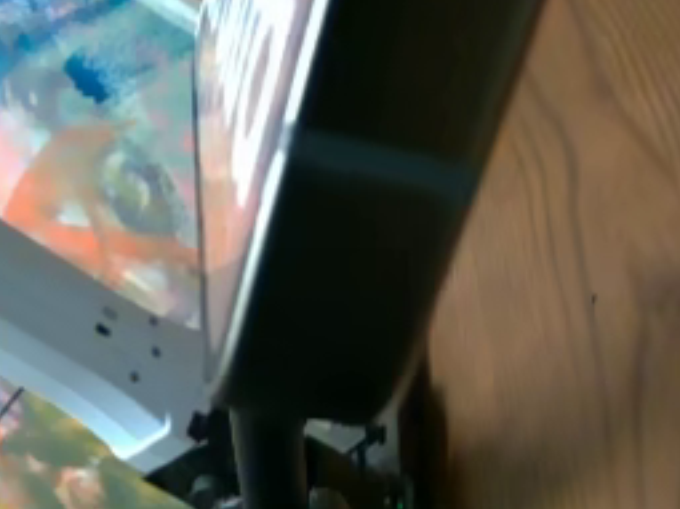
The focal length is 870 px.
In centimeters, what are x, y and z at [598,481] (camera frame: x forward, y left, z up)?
(43.0, -12.3, -10.9)

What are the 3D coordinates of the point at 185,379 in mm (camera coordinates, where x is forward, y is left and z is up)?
(417, 76, -61)

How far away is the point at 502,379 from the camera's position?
53.2 cm

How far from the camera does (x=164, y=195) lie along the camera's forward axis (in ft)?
3.50

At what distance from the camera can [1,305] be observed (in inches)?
14.91

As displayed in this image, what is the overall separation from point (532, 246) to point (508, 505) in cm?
18.0

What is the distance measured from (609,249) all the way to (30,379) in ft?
1.08

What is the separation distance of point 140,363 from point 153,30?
60.7cm

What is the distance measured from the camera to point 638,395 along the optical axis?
0.44 metres

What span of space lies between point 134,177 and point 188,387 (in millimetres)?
676

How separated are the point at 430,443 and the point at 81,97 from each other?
63.4cm

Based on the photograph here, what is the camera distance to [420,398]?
0.58 m

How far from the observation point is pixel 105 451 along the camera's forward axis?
4.575 feet

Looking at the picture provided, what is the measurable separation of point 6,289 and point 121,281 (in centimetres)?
78.3

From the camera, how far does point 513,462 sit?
48.4cm

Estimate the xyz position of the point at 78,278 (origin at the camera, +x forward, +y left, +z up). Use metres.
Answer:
(0.403, 0.125, -0.011)

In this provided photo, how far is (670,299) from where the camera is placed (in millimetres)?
458

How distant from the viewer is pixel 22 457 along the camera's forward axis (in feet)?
4.60
